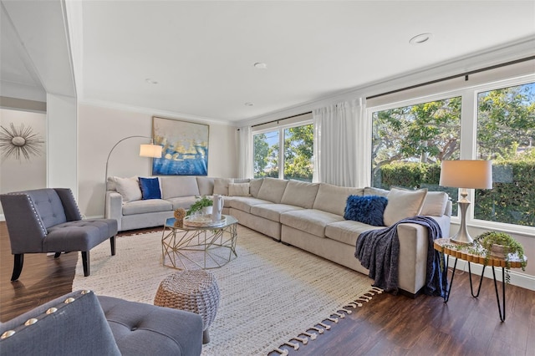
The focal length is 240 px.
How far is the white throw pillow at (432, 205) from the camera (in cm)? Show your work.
Opposite edges: (419, 214), (447, 194)
Real span ≈ 38.1 cm
Span in pixels = sqrt((447 - 419)^2 + (214 - 194)^2) = 34 px
Depth = focal length * real span / span in pixels = 240 * 38.1 / 34 = 268.9 cm
